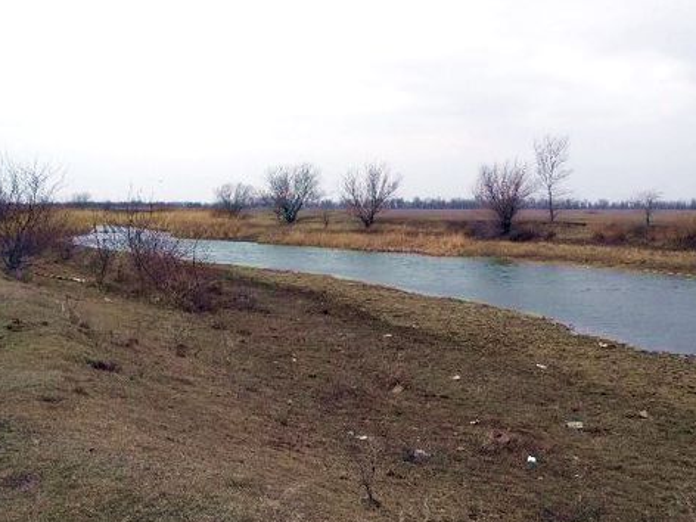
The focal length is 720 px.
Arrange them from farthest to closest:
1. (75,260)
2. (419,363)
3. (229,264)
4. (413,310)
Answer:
(229,264) > (75,260) > (413,310) > (419,363)

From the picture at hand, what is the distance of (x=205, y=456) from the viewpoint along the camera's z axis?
570 cm

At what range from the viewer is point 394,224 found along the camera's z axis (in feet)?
179

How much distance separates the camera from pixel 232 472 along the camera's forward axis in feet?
17.4

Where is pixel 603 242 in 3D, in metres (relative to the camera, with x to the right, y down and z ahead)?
(14.40, -1.04, 39.40)

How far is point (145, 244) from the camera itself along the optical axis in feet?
58.4

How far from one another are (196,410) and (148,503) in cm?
291

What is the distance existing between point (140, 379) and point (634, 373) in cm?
721

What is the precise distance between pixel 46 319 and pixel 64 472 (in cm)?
602

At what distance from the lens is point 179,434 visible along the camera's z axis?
251 inches

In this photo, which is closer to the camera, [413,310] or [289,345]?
[289,345]

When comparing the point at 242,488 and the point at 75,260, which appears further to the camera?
the point at 75,260

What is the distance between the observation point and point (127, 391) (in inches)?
302

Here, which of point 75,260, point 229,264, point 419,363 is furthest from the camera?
point 229,264

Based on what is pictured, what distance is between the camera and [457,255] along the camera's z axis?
3792 centimetres

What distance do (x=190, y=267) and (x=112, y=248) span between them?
336 centimetres

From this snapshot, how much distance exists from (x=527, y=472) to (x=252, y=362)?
5.11 metres

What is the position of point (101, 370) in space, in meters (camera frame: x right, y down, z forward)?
(-2.68, 1.21, 8.31)

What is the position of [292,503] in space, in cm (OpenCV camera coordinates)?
(-35, 158, 476)

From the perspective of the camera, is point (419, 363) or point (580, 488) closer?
point (580, 488)

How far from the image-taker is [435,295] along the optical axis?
865 inches

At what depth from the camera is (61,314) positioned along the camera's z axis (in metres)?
11.2

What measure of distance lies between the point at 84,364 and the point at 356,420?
3.03 meters
